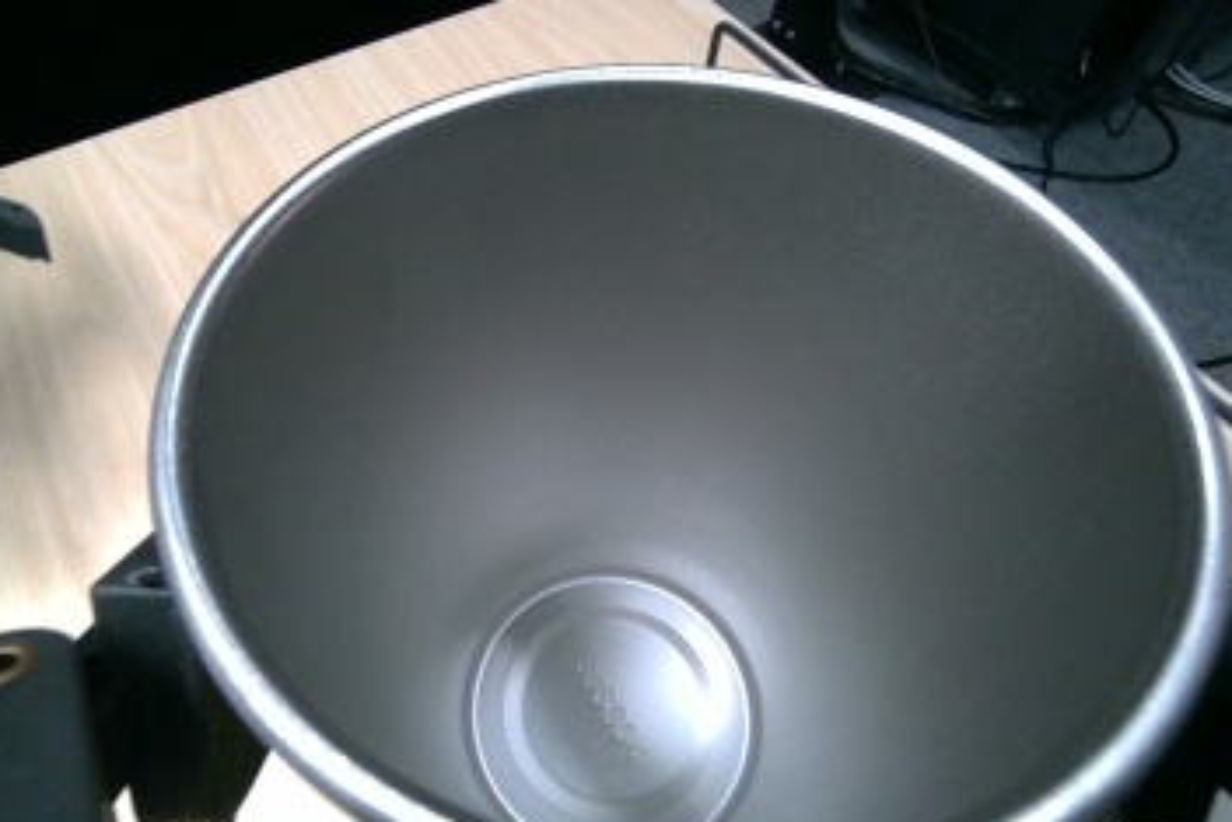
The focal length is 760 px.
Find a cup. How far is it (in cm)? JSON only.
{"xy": [691, 435], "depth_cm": 11.4}
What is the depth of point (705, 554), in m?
0.13
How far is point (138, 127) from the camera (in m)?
0.44
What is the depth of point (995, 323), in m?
0.07
